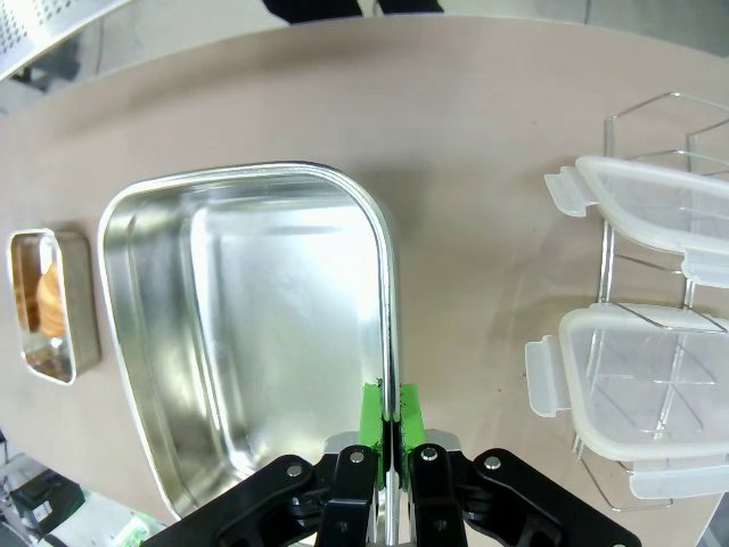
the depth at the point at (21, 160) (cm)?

42.0 cm

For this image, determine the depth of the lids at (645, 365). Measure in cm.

30.3 cm

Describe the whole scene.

A gripper with black arms and green fingertips grasps the rim of a large, empty metal pan on a beige table. A smaller metal container with an orange-brown item inside sits to the left, and two clear-topped lids with white clips are held in a wire rack on the right. Parts of the floor and some other equipment show past the table's edges.

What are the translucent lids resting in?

The translucent lids are resting in a wire rack.

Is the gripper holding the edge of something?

Yes, its green-tipped fingers are closed on a rim.

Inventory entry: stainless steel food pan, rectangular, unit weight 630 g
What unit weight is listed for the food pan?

630 g

